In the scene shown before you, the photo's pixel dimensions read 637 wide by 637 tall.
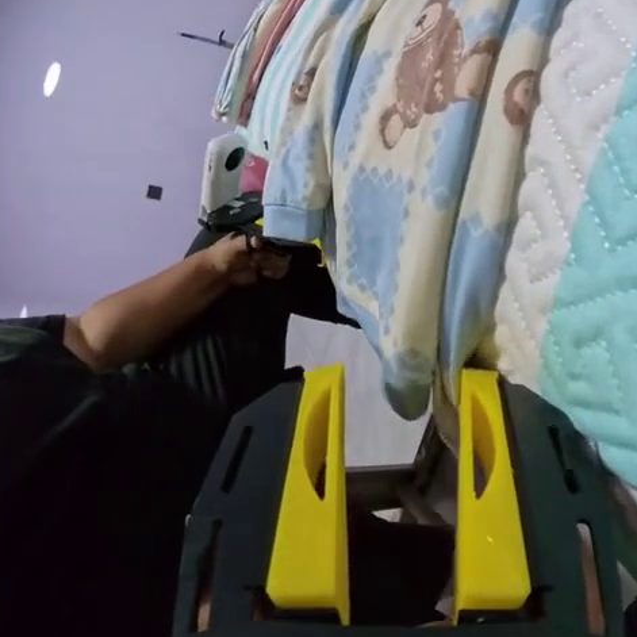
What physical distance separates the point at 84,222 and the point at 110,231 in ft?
0.695

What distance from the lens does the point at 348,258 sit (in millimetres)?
217

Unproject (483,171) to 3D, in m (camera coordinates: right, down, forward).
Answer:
(0.052, -0.050, 0.113)

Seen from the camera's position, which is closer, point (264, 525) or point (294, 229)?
point (264, 525)

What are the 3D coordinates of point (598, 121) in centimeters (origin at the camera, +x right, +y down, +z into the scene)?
(6.7, -5.4, 7.4)

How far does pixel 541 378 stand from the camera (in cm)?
10.6

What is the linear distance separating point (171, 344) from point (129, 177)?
2.542 m

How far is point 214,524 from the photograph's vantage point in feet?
0.234

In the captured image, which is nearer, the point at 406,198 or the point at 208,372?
the point at 406,198

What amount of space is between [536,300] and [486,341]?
0.107 ft

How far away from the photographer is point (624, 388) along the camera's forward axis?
72 millimetres

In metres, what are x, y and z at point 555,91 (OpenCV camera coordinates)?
(0.064, -0.069, 0.087)

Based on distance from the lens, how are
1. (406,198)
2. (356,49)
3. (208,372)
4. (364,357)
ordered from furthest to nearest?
(364,357) > (208,372) > (356,49) > (406,198)

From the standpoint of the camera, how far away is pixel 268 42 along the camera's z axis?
26.48 inches

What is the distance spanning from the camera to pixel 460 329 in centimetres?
13.3

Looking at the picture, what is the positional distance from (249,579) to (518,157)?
0.130m

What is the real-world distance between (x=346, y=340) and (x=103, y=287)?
235.3 centimetres

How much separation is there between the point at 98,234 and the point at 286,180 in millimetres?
2892

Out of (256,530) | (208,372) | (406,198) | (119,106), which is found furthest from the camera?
(119,106)

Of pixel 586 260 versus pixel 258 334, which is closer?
pixel 586 260

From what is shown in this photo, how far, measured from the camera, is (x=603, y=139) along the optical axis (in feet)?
0.239

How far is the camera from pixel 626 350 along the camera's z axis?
0.070 metres

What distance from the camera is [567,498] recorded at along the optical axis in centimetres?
6.1
